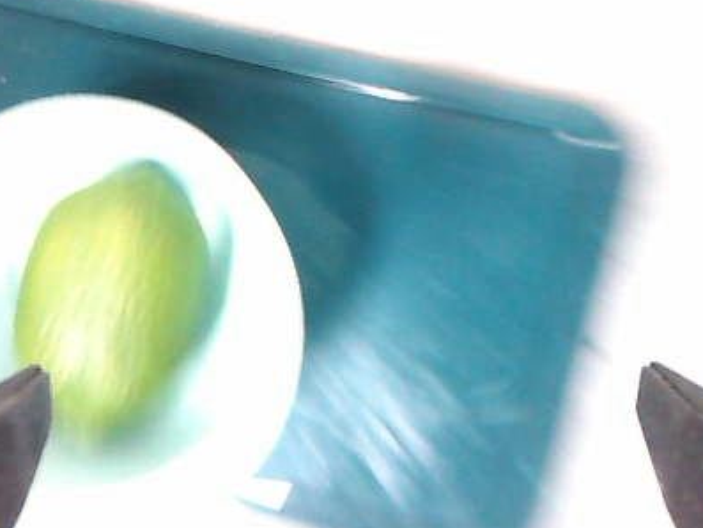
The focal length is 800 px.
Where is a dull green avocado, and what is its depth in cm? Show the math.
Location: (114, 279)
Opposite edges: (18, 356), (206, 247)
Span in the image = sqrt((206 - 18)^2 + (356 - 247)^2) = 217 px
Physical span ≈ 6.0 cm
Distance from the camera = focal length * physical span / span in the image = 800 * 6.0 / 217 = 22.1 cm
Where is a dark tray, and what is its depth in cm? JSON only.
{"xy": [441, 201], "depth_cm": 26.5}
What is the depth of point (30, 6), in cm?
28.2
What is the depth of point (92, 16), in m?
0.279
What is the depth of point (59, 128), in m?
0.223
